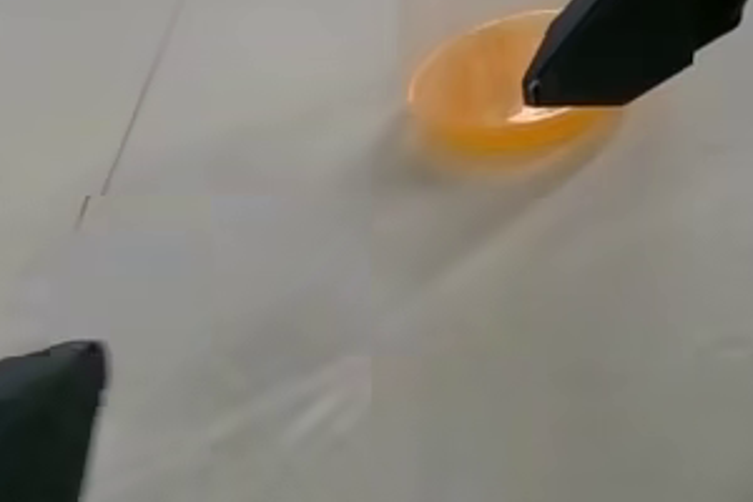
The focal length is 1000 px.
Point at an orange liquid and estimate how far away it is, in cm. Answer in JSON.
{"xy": [468, 114], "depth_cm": 39.4}
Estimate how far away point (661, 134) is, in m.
0.367
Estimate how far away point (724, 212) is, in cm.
32.9
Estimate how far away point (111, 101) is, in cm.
54.1
